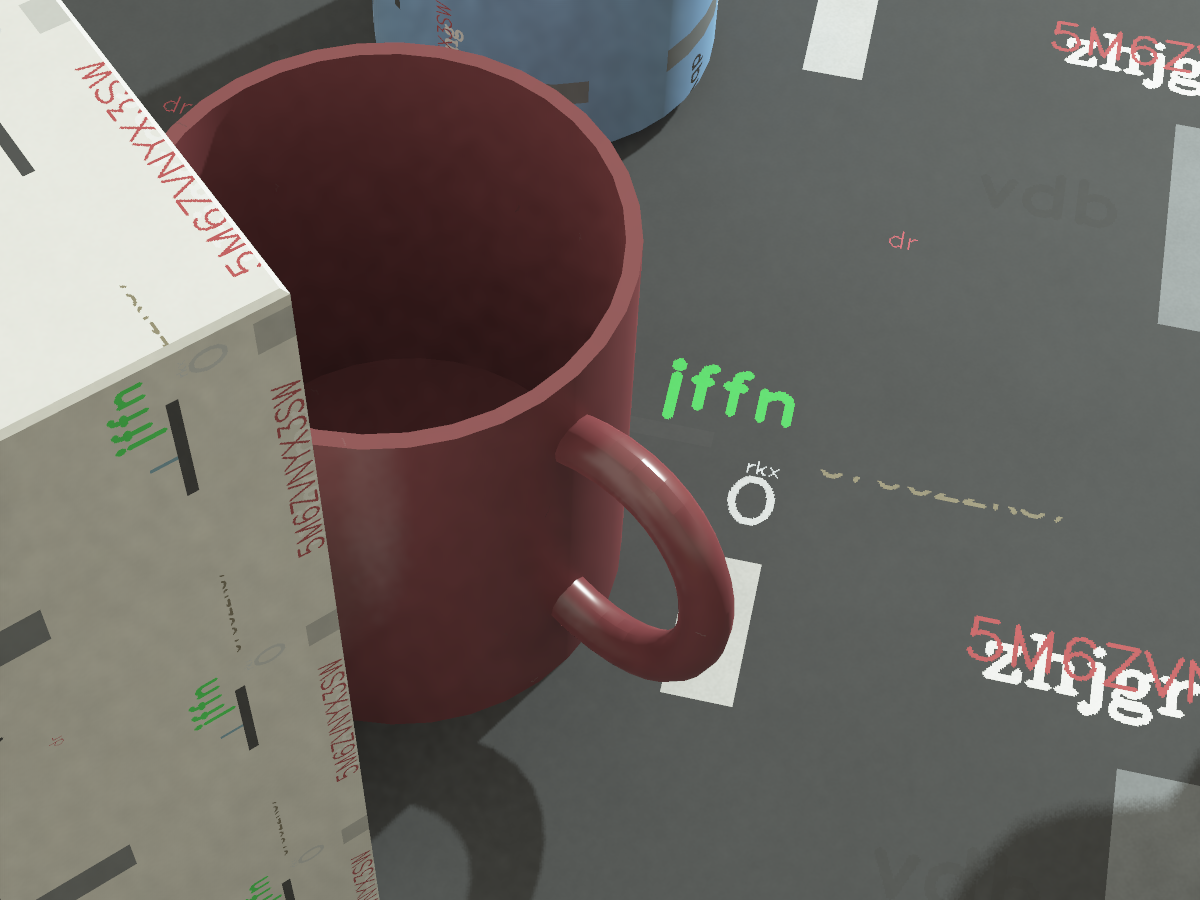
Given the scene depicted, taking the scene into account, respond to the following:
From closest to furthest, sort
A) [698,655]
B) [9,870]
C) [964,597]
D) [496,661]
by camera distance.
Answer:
1. [9,870]
2. [698,655]
3. [496,661]
4. [964,597]

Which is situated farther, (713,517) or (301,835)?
(713,517)

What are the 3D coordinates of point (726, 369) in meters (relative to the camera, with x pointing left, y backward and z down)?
(-0.028, -0.480, -0.018)

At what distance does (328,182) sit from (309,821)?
0.440 ft

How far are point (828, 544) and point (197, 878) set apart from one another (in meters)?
0.168

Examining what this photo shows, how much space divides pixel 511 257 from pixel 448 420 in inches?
1.84

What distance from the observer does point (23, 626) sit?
25.9cm

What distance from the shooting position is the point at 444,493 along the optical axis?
14.18 inches

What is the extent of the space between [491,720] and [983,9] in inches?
9.30

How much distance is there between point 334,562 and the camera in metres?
0.377

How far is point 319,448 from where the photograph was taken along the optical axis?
0.347m

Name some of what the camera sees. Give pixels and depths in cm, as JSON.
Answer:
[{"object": "mug", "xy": [448, 315], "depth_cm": 46.0}]

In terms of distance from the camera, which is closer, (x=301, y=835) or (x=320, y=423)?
(x=301, y=835)

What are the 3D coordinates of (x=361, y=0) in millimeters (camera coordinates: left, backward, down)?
(60, -541, -114)

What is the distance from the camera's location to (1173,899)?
0.412 meters

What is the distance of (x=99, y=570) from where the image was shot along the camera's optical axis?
260mm

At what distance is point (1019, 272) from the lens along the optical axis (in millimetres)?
498

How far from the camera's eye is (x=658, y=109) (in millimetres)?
509
